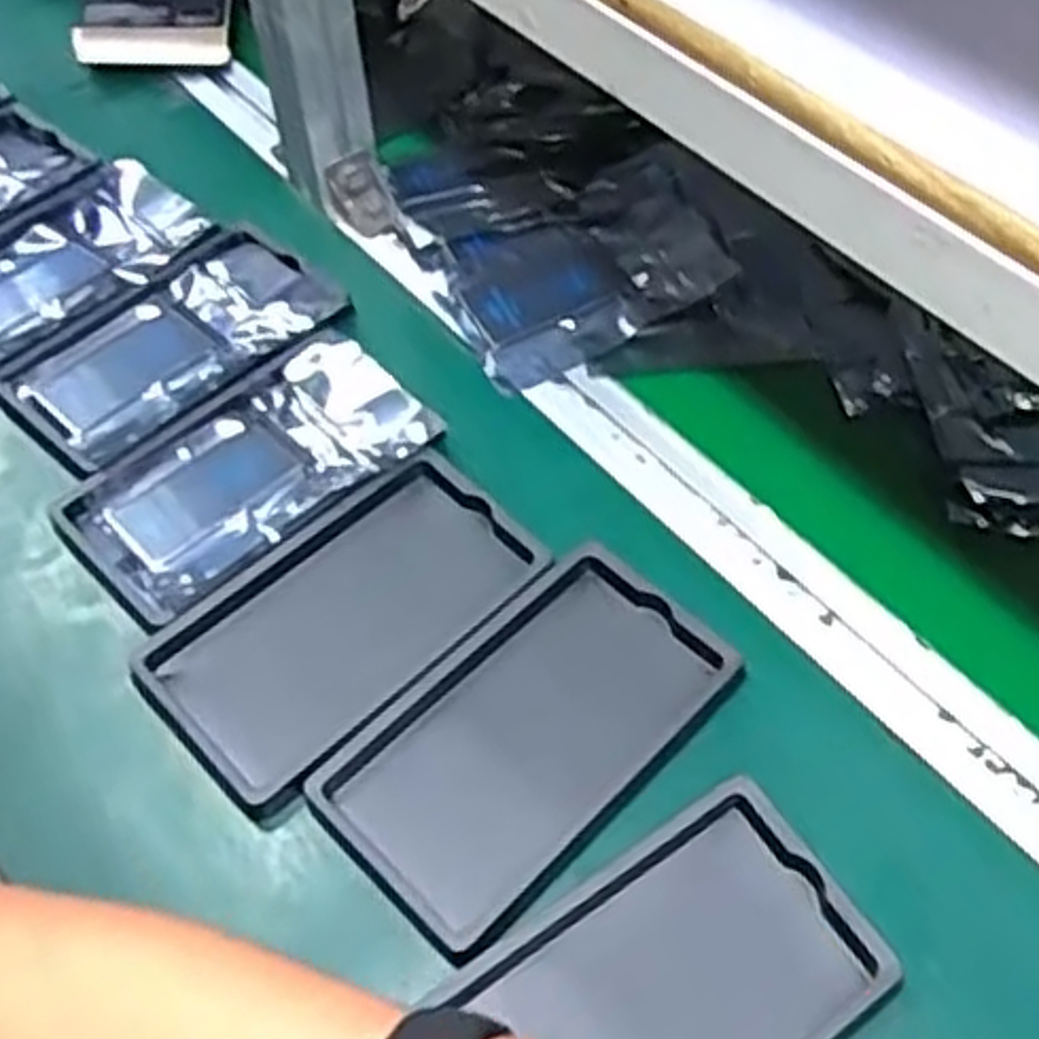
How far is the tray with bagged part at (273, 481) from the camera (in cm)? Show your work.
Edge pixels: (95, 577), (389, 373)
Real span ≈ 16.8 cm
Span in pixels = √((389 - 95)² + (577 - 373)²) = 358 px
Focal length ≈ 1300 px
Distance from the camera = focal length · real span / span in pixels = 1300 · 16.8 / 358 = 61.0 cm
